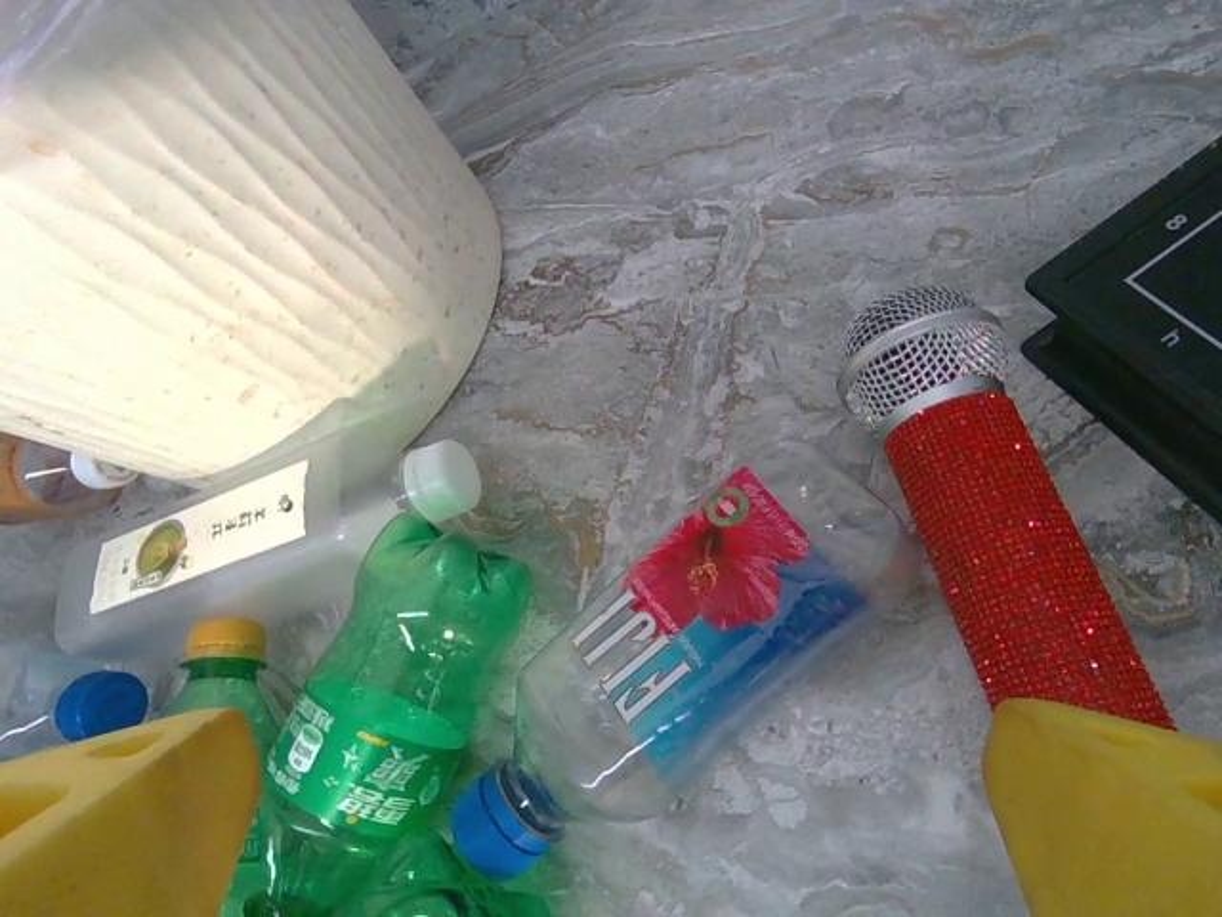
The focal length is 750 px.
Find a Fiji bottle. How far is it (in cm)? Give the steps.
Location: (707, 631)
Edge pixels: (476, 866), (859, 487)
Apparent size = sqrt((859 - 476)^2 + (866 - 487)^2) = 539 px
Physical size: about 15.8 cm
Distance = focal length * physical size / apparent size = 750 * 15.8 / 539 = 22.0 cm
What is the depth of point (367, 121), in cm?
28.5
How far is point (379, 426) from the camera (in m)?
0.33
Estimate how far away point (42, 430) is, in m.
0.27
